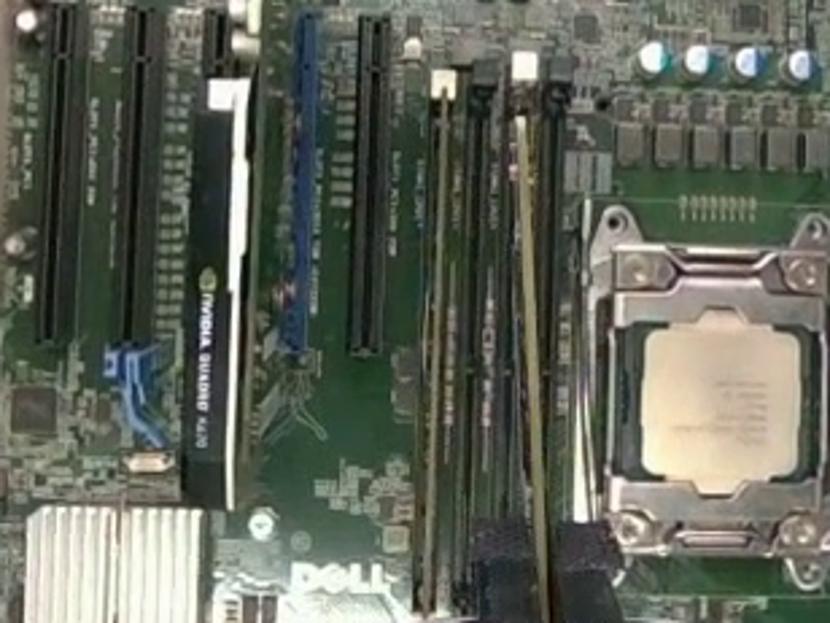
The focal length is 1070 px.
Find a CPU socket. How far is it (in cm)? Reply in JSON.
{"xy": [720, 349], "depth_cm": 28.6}
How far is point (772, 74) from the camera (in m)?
0.298
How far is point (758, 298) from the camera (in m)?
0.289
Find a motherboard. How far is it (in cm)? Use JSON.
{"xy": [251, 160], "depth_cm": 21.9}
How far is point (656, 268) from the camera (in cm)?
28.9
